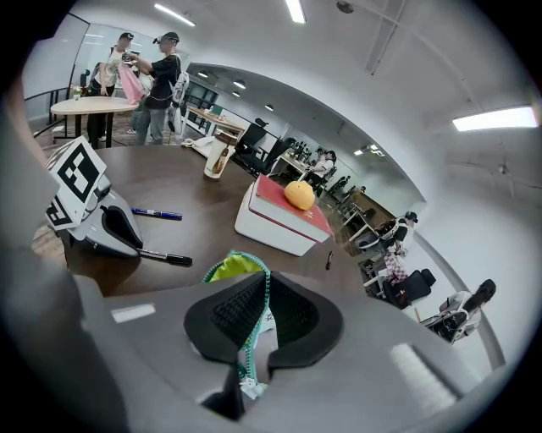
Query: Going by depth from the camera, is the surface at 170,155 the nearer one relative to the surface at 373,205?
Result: Yep
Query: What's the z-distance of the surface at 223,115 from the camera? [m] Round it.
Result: 2.6 meters
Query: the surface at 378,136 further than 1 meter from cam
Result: Yep
